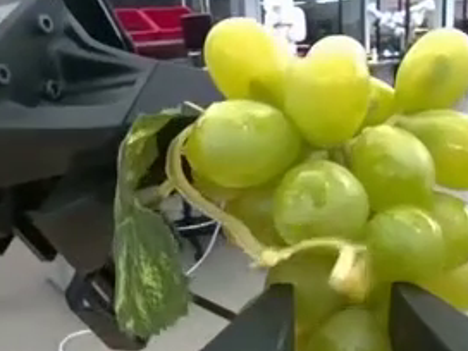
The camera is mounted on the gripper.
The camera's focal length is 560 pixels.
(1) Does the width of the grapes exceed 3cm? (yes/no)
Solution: no
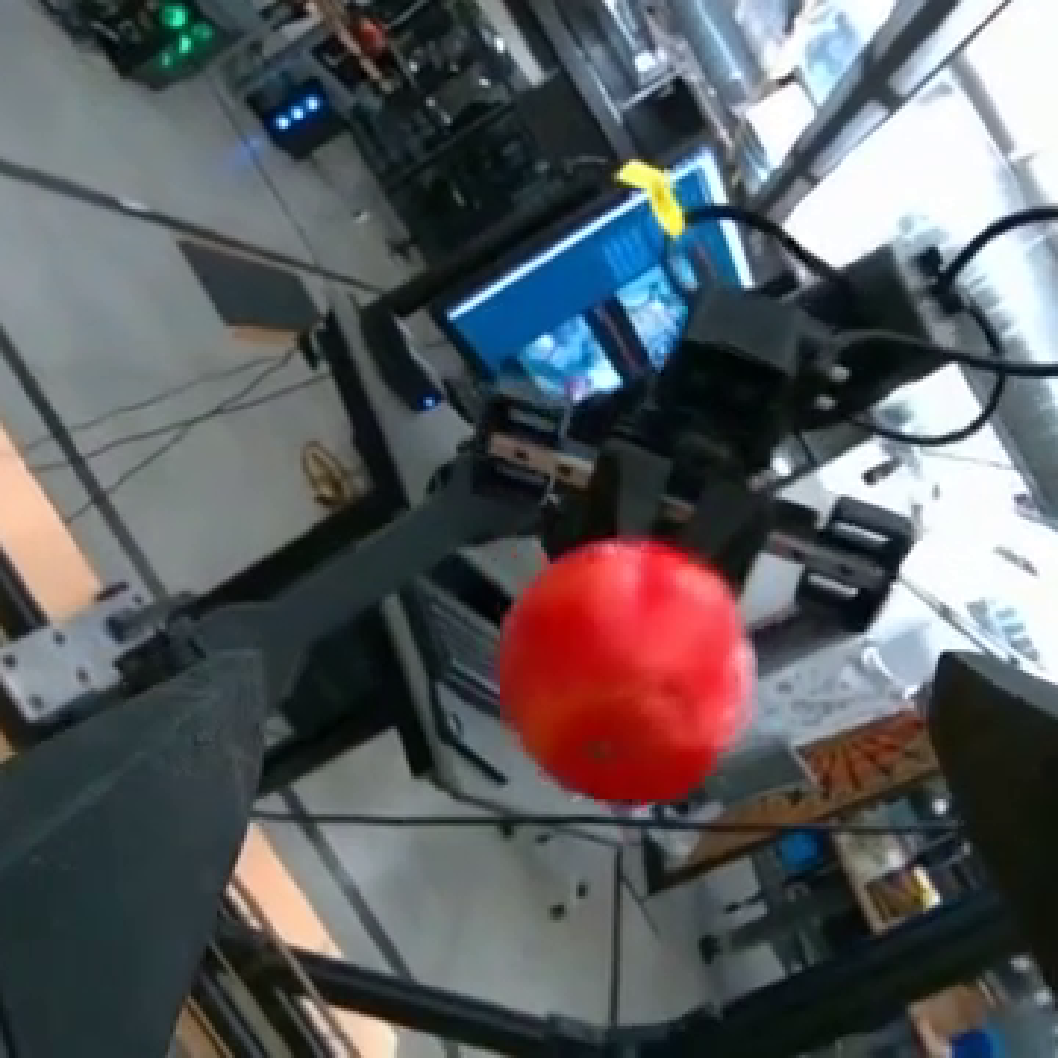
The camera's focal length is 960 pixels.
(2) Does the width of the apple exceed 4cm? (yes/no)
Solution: yes
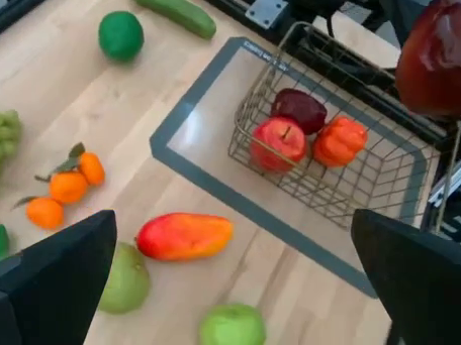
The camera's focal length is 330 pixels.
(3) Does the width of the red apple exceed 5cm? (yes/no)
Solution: yes
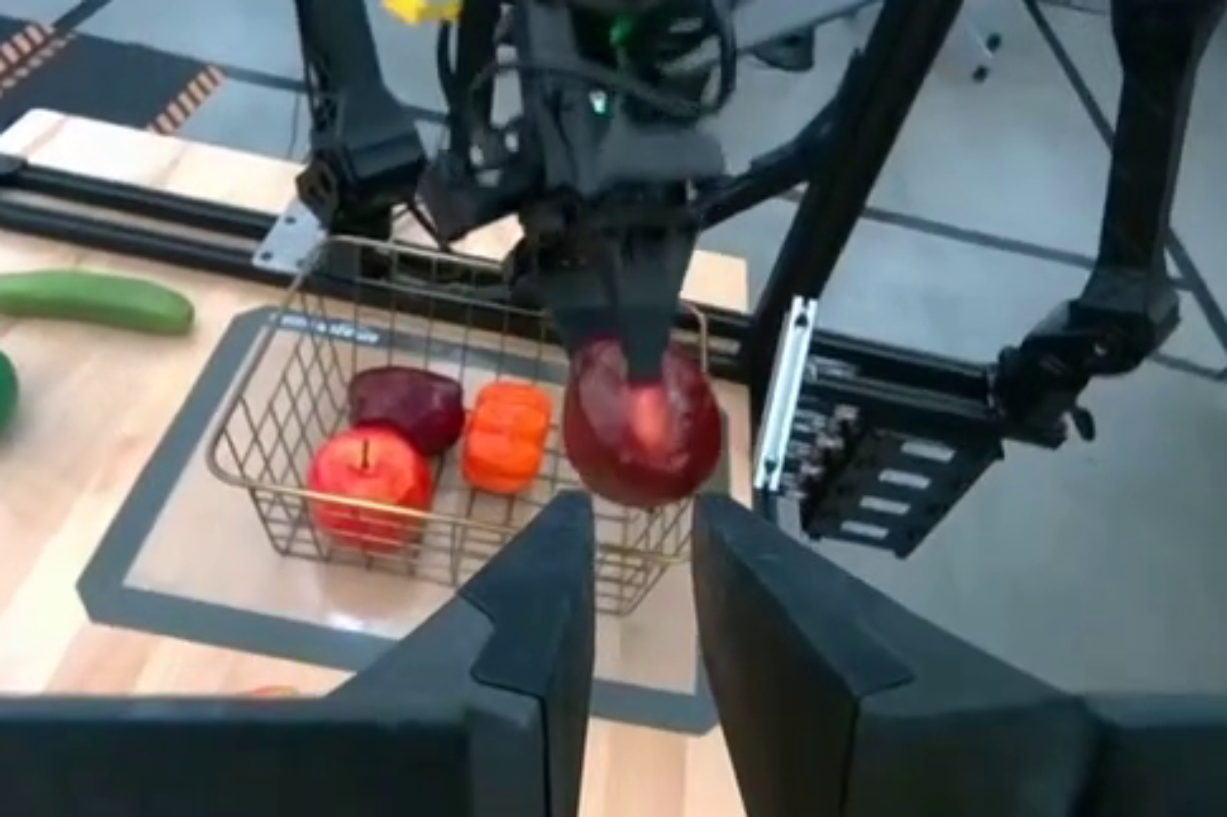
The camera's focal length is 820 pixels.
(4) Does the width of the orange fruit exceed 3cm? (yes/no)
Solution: yes
